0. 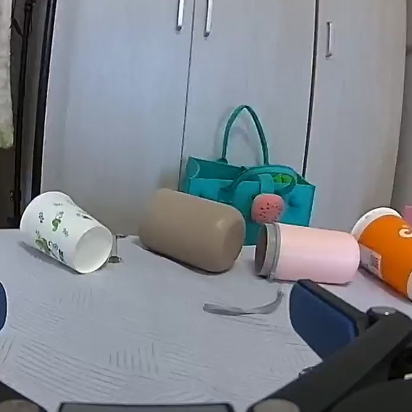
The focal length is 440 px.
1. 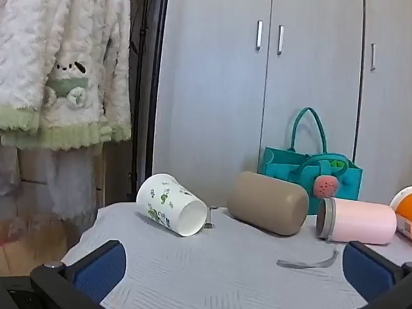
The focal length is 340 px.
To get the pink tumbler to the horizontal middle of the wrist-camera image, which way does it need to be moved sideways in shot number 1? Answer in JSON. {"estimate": "left"}
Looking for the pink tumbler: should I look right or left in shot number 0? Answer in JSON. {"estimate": "right"}
